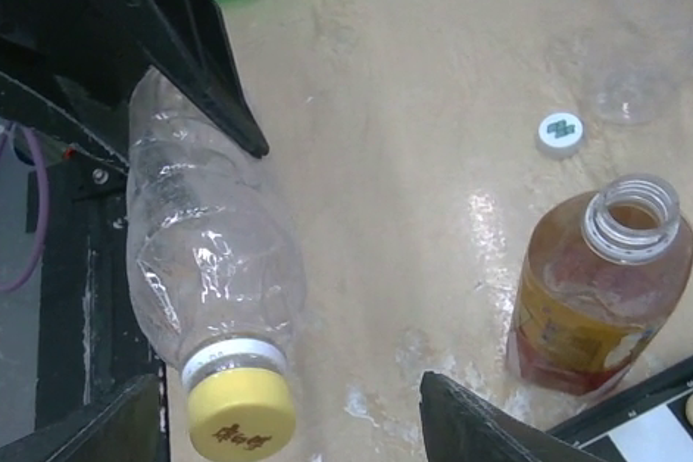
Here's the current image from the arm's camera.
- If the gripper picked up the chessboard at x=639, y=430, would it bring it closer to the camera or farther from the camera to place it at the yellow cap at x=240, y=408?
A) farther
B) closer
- B
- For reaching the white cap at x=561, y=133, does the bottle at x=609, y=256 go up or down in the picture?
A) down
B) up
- B
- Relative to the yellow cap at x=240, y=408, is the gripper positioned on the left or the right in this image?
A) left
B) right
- B
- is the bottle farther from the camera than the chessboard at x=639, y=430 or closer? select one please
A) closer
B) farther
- A
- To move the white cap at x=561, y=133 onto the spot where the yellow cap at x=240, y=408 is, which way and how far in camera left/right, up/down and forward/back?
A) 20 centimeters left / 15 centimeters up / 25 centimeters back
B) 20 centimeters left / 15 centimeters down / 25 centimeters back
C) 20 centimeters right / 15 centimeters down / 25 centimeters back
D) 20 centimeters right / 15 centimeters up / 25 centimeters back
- B
